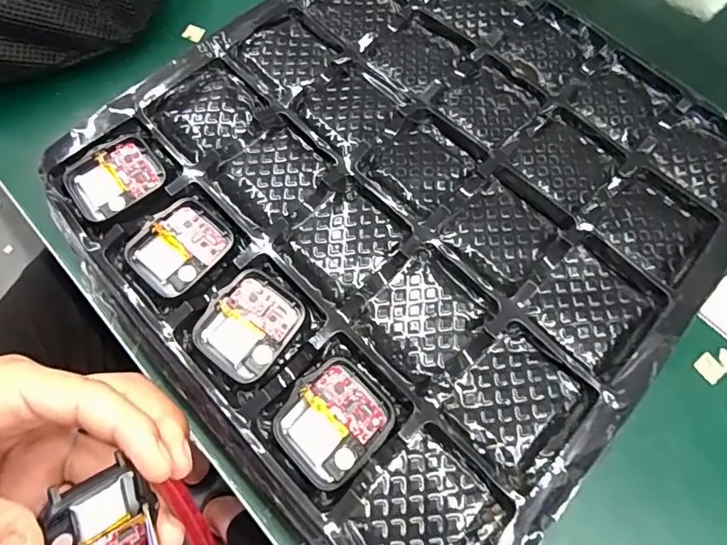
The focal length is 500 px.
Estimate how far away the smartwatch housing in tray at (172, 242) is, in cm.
23.1
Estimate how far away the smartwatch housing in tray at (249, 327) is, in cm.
21.8
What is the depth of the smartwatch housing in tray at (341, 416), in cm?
20.2
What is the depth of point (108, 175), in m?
0.241
